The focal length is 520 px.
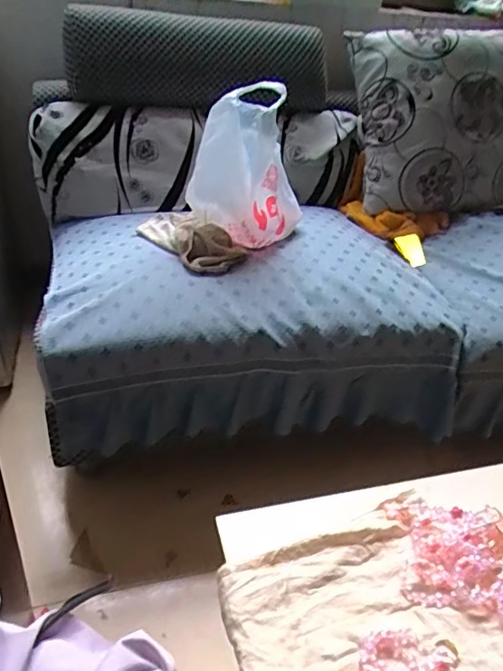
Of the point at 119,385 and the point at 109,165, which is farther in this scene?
the point at 109,165

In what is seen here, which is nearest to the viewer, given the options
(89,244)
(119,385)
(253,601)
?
(253,601)

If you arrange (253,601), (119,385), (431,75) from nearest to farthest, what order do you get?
(253,601) < (119,385) < (431,75)

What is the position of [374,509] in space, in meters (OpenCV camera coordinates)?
(0.139, 0.196, 0.583)

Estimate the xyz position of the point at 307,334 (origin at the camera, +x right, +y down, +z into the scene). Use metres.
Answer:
(0.115, -0.003, 1.068)

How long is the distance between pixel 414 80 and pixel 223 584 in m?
1.374

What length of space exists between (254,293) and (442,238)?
640 mm

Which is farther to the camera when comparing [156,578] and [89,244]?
[89,244]

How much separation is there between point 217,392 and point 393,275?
51.5cm

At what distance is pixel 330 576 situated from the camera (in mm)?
516

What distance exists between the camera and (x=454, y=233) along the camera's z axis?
1440 mm

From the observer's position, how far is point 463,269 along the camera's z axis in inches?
51.93

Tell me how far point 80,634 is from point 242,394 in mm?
775

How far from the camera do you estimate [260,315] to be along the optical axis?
1068mm

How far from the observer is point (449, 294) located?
4.076ft

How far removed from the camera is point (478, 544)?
0.533m

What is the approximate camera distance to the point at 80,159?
134.1 centimetres

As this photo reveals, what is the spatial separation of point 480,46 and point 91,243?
1.191 m

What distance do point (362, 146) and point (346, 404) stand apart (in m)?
0.795

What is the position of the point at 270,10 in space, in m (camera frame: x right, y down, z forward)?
(0.055, -0.925, 1.469)

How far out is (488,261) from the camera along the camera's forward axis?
132.4cm

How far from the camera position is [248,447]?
119.9 cm
